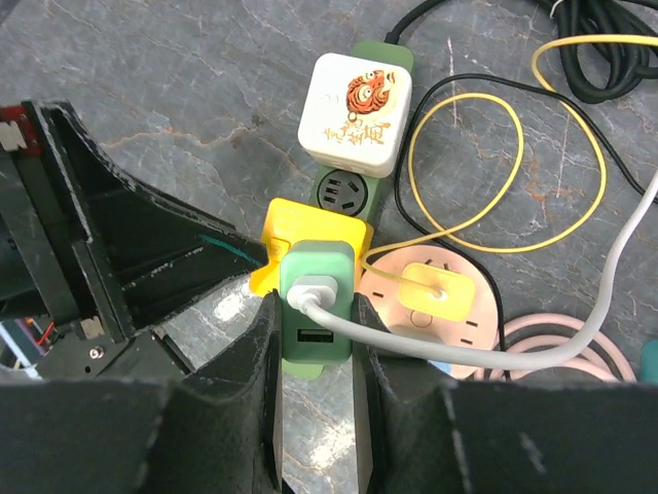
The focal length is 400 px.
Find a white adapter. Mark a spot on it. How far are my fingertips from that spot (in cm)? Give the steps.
Where the fingertips would meet: at (322, 304), depth ≈ 14.9 cm
White adapter: at (353, 120), depth ≈ 22.6 cm
Forward = object depth − fingertip depth = 22.6 − 14.9 = 7.7 cm
Right of the fingertips ≈ 1.7 cm
Down from the fingertips ≈ -9.2 cm
Straight-line distance = √(forward² + right² + down²) = √(7.7² + 1.7² + (-9.2)²) = 12.1 cm
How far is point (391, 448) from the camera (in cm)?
6.5
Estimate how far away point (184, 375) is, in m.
0.346
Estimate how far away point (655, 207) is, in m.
0.275
